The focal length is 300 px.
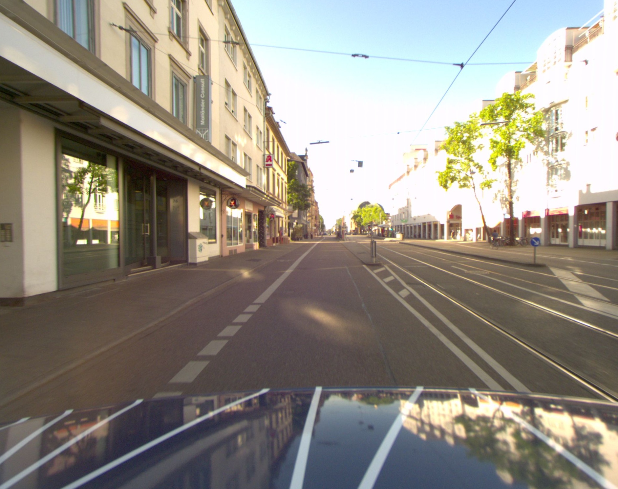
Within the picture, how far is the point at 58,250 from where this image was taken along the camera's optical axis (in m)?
6.25

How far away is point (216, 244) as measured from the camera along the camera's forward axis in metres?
14.9

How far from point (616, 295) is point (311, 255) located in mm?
14365

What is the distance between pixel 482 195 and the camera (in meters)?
37.9

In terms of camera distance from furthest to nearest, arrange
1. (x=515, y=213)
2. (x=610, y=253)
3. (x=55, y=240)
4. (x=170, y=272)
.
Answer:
(x=515, y=213) → (x=610, y=253) → (x=170, y=272) → (x=55, y=240)

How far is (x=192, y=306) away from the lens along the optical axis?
6.82m

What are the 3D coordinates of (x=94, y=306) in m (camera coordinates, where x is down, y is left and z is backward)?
(1.27, 4.43, -6.39)

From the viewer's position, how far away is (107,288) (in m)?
7.75

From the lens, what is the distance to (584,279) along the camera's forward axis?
988 cm

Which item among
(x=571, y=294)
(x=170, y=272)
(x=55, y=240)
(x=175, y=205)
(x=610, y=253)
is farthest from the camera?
(x=610, y=253)

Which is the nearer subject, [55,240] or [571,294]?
[55,240]

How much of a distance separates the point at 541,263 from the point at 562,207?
1571 centimetres

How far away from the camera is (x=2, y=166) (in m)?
5.49

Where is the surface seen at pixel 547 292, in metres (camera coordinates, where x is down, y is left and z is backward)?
(1.30, -6.43, -7.83)

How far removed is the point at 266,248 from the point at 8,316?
62.9 feet

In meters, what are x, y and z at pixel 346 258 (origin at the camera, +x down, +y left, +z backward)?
(0.80, -2.23, -17.38)

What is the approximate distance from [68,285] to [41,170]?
239 cm

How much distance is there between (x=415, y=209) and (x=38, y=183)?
2725 inches

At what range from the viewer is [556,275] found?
10.7 meters

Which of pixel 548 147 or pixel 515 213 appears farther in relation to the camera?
pixel 515 213

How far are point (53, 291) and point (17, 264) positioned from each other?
869mm

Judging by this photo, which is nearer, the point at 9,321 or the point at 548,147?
the point at 9,321

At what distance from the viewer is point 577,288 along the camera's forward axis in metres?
8.32
